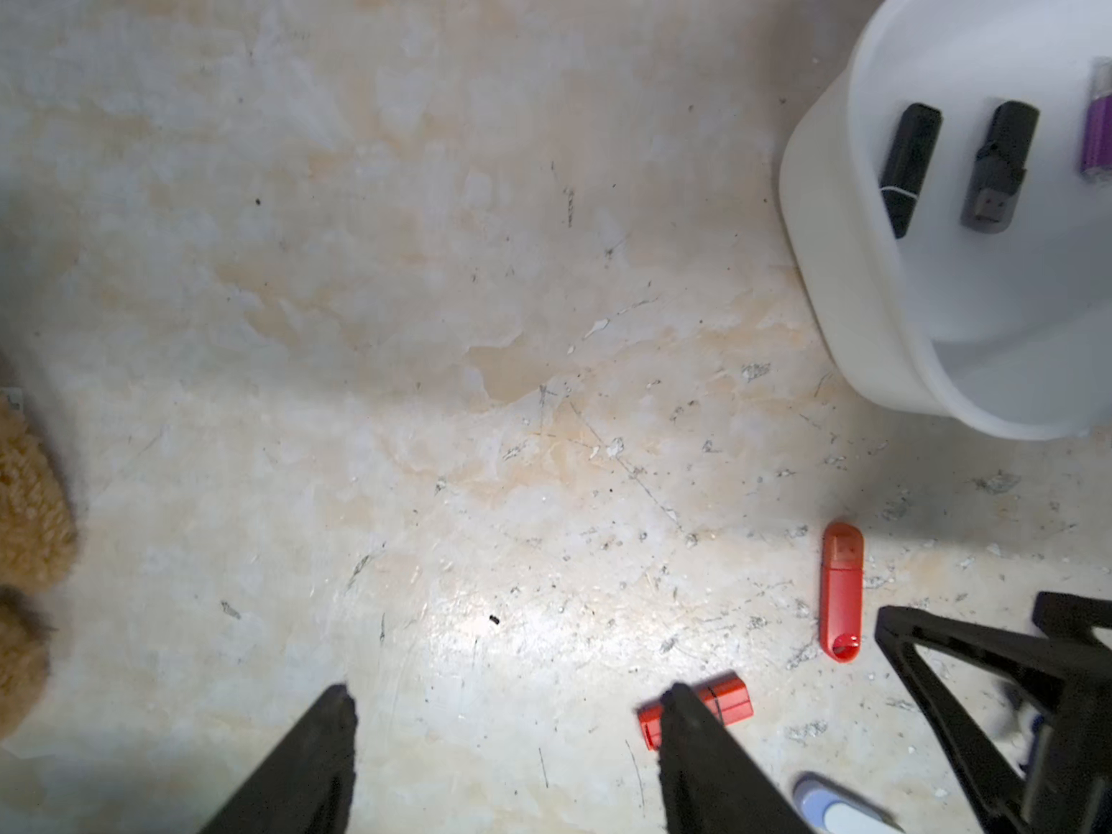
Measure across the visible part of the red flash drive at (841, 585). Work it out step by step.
Actual size: about 6.6 cm
Endpoints: (840, 661), (843, 523)
Size in pixels = sqrt((843 - 840)^2 + (661 - 523)^2) = 138 px
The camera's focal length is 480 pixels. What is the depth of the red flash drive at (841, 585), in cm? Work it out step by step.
Depth = focal length * actual size / size in pixels = 480 * 6.6 / 138 = 23.0 cm
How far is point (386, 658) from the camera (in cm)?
23.6
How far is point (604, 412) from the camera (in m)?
0.235
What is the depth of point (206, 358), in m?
0.226
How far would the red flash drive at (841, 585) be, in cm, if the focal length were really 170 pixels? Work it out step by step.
Depth = focal length * actual size / size in pixels = 170 * 6.6 / 138 = 8.1 cm
